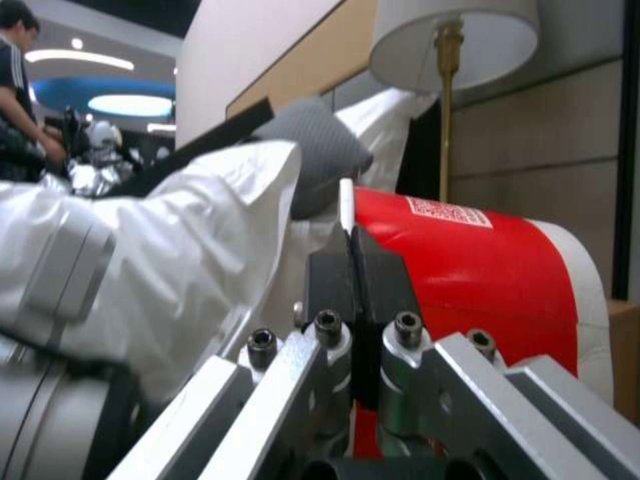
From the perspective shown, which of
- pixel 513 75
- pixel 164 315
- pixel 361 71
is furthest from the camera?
pixel 361 71

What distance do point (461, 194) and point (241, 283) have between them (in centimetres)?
54.8

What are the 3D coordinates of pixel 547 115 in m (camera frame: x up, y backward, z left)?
(0.172, -0.597, -0.419)

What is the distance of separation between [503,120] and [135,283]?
0.695 meters

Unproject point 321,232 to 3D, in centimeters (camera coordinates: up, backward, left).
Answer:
(1.2, -63.4, -0.1)

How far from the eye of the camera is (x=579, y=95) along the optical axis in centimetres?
55.5

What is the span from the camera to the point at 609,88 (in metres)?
0.522

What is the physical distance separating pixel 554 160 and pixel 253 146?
54.1 cm

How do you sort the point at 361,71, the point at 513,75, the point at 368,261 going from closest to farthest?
1. the point at 368,261
2. the point at 513,75
3. the point at 361,71

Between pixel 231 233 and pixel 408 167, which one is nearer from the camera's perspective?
pixel 231 233

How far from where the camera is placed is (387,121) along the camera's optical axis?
742 millimetres

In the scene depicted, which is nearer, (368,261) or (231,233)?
(368,261)

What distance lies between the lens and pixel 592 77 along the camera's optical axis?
1.771ft

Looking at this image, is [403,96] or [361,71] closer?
[403,96]

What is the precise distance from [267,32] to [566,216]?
1.404 metres

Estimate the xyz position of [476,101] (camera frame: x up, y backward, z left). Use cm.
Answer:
(22.8, -71.2, -34.3)

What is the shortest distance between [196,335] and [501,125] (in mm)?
648

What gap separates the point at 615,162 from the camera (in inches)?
20.51

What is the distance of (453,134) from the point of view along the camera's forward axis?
762 millimetres

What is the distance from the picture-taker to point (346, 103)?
108.6 cm

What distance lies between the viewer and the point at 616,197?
0.522 metres

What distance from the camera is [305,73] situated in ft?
4.221

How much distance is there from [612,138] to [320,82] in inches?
34.83
